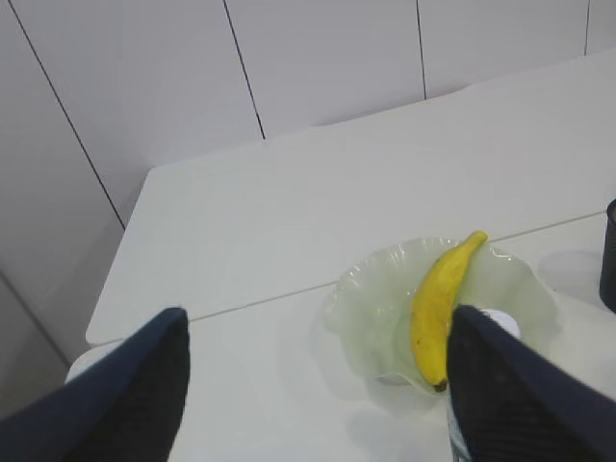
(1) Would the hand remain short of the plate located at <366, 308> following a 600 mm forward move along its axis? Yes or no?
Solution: no
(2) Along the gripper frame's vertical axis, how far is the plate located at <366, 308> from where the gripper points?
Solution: down by 216 mm
